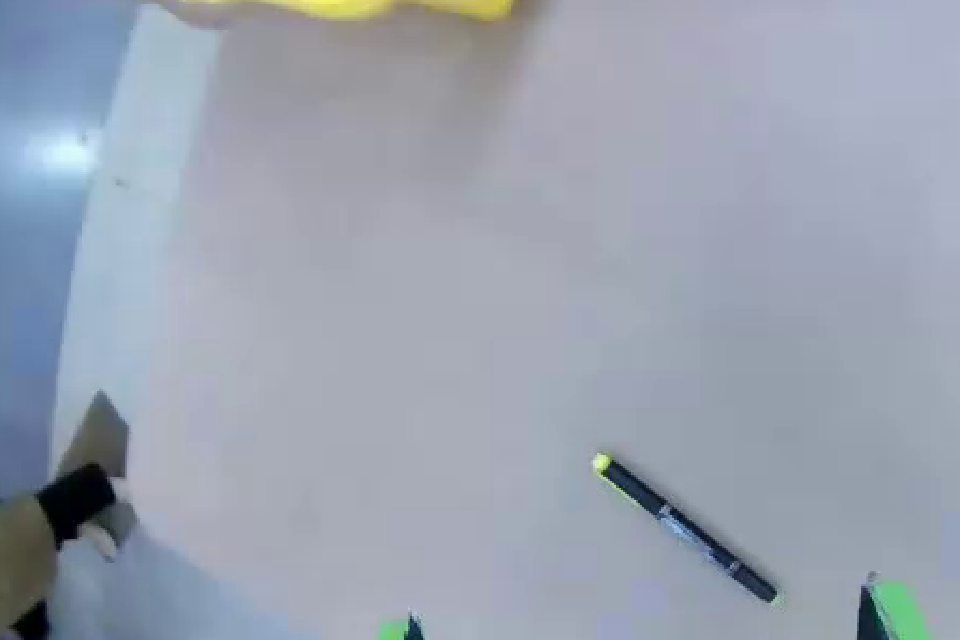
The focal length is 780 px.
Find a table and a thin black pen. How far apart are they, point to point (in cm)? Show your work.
Table: pixel (553, 245), depth ≈ 42.4 cm
Thin black pen: pixel (684, 529), depth ≈ 42.9 cm
Difference in the image plane ≈ 17.4 cm
Depth difference = 42.9 - 42.4 = 0.5 cm
Total distance = √(difference in the image plane² + depth difference²) = √(17.4² + 0.5²) = 17.4 cm
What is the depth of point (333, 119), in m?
0.436
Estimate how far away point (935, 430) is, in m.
0.399
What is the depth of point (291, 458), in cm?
48.8
